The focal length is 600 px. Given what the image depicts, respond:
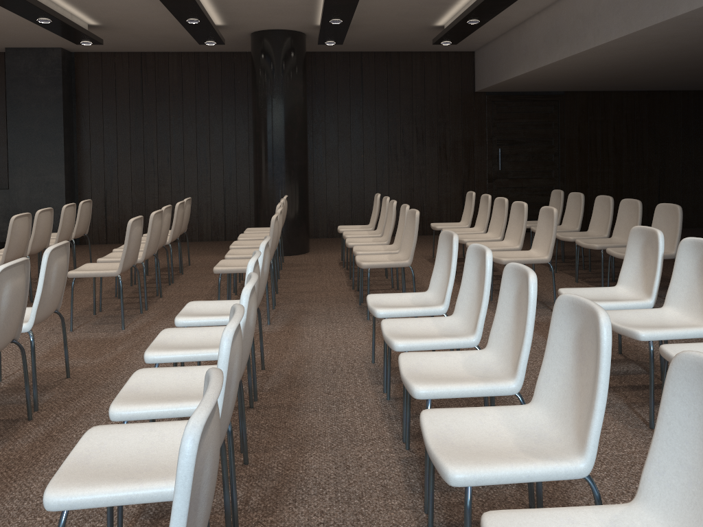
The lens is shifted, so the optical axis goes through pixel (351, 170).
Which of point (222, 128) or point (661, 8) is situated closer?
point (661, 8)

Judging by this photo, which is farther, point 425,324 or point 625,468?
point 425,324

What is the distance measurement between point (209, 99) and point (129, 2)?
10.8 ft

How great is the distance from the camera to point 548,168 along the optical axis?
10534mm

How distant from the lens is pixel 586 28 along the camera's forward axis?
6.32 meters

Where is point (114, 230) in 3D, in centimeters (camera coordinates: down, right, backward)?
(98, -391, -991)

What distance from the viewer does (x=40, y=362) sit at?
4.12 m

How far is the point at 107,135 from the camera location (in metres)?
9.87

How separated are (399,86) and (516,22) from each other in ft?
8.62

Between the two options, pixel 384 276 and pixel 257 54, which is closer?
pixel 384 276

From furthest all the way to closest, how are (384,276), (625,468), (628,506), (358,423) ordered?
(384,276) → (358,423) → (625,468) → (628,506)

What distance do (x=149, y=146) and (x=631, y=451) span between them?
8687 millimetres

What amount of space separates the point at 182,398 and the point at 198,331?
2.93 ft

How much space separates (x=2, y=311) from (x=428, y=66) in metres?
8.38

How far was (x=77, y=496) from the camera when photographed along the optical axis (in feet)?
5.38

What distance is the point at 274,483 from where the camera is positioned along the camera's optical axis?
8.35 ft

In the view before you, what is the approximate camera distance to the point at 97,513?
2348 millimetres

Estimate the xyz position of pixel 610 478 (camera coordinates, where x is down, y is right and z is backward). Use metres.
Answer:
(1.30, 1.09, -2.54)

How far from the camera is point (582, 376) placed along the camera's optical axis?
6.42 feet

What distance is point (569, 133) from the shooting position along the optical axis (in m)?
10.5

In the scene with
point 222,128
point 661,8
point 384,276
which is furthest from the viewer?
point 222,128

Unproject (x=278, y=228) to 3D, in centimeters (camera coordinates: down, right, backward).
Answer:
(50, -63, -518)

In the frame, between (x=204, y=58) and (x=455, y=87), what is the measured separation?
14.0 feet
